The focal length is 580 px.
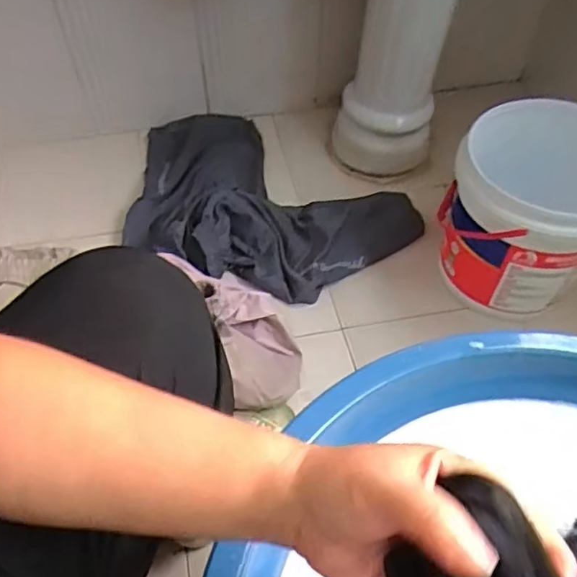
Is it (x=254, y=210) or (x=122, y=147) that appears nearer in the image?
(x=254, y=210)

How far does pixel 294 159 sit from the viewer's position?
1316mm

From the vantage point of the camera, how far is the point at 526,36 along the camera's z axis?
144.5cm

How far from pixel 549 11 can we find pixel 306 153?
64.2 cm

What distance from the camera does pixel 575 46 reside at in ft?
4.752

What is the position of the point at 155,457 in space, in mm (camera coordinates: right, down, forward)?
(-66, 84, 278)

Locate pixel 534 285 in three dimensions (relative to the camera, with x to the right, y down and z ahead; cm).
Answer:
(37.9, -0.3, 91.1)

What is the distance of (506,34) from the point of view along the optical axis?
4.657 feet

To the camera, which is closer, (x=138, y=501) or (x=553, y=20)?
(x=138, y=501)

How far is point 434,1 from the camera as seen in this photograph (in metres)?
0.975

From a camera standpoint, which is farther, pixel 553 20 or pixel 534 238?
pixel 553 20

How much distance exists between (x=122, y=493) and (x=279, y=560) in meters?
0.173

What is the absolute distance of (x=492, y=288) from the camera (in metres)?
0.931

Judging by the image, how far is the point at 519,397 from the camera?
48.2 cm

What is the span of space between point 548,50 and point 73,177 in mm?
1197

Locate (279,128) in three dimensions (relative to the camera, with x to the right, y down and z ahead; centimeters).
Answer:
(-2.2, -35.4, 131.5)

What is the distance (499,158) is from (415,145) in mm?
298

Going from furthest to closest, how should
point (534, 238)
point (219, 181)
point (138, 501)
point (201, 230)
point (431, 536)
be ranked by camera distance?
1. point (219, 181)
2. point (201, 230)
3. point (534, 238)
4. point (138, 501)
5. point (431, 536)

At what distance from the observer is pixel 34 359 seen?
30.7 centimetres

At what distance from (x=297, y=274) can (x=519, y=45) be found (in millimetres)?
909

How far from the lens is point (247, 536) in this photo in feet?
0.951

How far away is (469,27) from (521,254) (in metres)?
0.719

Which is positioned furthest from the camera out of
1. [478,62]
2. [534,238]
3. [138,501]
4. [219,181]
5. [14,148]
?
[478,62]
